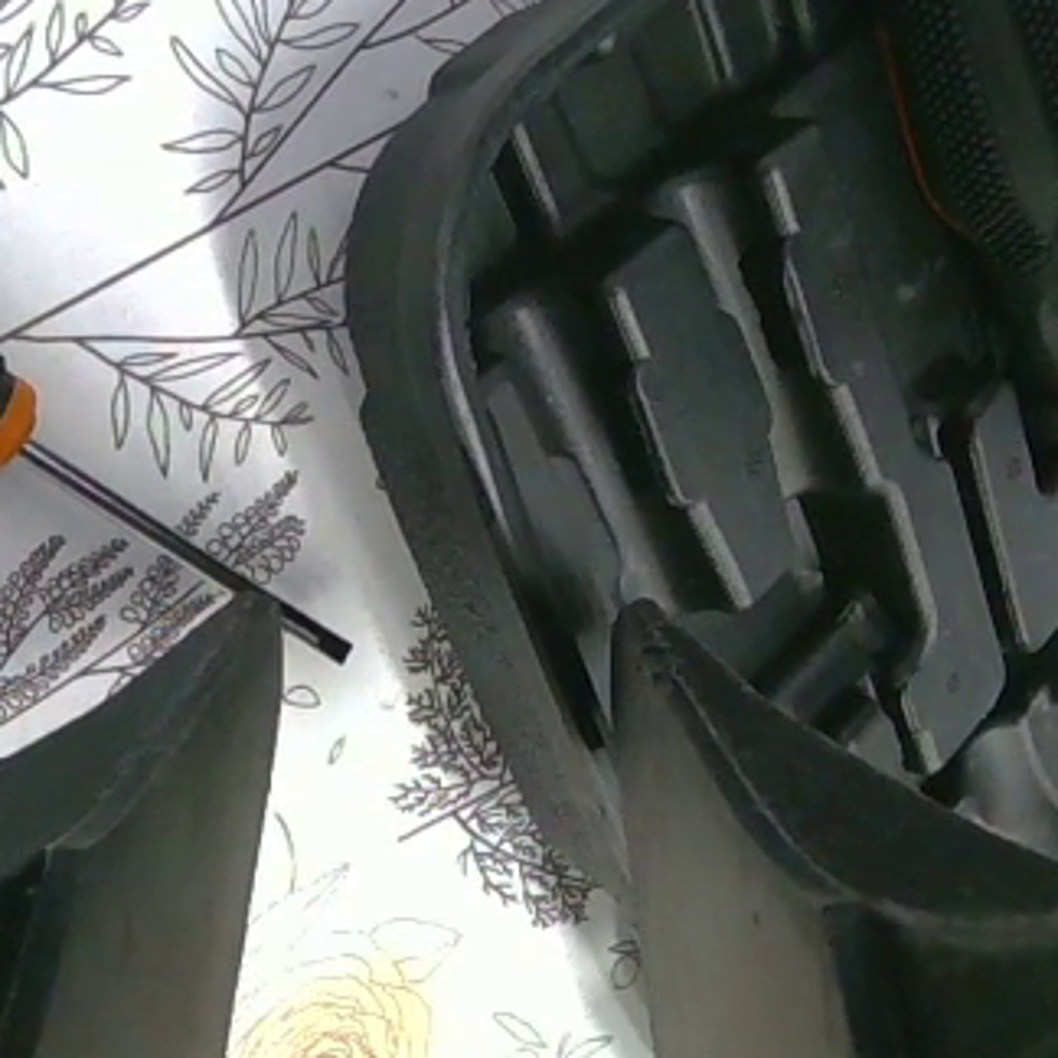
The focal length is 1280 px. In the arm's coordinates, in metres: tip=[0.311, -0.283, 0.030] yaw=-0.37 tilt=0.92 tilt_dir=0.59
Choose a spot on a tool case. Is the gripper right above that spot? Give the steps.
Tool case: pixel (684, 364)
Where the gripper would land: (440, 620)
Offset right in the image: about 0.031 m
Offset up in the image: about 0.029 m
Image right, in the arm's axes = (cos(yaw), sin(yaw)) = (cos(-0.37), sin(-0.37)) = (0.932, -0.362)
Image up, in the arm's axes = (-sin(yaw), cos(yaw)) = (0.362, 0.932)
Move = offset right * image right + offset up * image up = 0.031 * (0.932, -0.362) + 0.029 * (0.362, 0.932) = (0.039, 0.016) m
Goal = tip + move = (0.311, -0.283) + (0.039, 0.016) = (0.350, -0.267) m
Length of the move = sqrt(0.039^2 + 0.016^2) = 0.042 m
Lined up (within 0.02 m)? 0.042 >= 0.02, so no
